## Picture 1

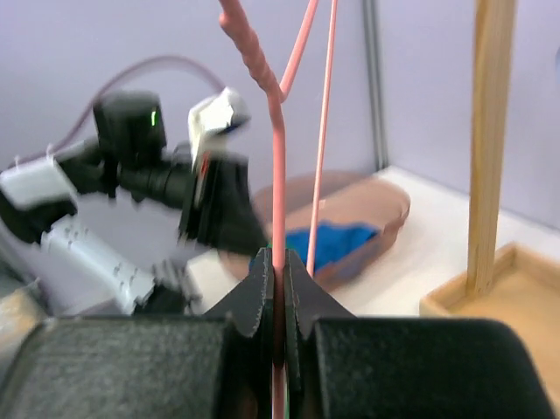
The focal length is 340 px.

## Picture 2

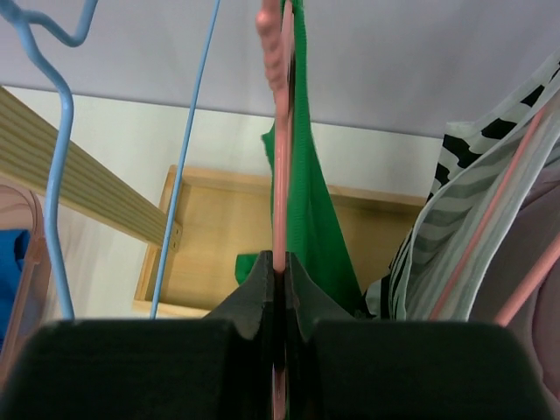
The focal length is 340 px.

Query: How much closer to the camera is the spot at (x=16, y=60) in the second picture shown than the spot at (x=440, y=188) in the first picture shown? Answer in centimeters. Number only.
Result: 34.5
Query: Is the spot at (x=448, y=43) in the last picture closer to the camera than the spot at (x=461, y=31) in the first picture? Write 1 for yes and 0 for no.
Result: 1
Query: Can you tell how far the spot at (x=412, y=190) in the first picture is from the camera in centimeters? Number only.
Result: 103.0
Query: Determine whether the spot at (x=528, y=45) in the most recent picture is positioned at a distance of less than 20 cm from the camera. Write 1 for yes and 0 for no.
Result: 0
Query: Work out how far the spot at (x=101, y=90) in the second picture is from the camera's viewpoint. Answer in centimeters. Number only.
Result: 64.8
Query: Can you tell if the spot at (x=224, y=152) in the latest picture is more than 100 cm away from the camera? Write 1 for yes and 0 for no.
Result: 0
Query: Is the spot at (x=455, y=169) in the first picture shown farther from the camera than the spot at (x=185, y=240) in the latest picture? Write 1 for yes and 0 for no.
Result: 1
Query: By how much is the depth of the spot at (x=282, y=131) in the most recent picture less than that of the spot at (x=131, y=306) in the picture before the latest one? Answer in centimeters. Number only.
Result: 45.7
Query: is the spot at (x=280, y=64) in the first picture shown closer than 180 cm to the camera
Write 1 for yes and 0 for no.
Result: 1
